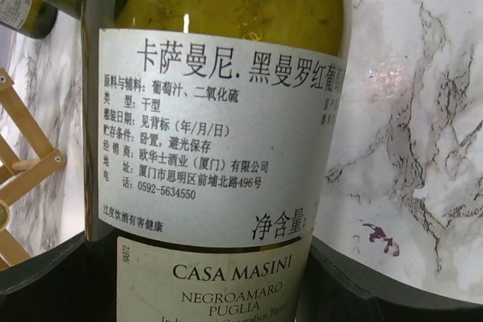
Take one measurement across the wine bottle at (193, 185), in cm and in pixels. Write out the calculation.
True size: about 6.4 cm
Edges: (86, 185), (321, 185)
Apparent size = 321 - 86 = 235 px
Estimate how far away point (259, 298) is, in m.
0.088
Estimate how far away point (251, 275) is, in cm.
8.4
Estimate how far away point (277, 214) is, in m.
0.082
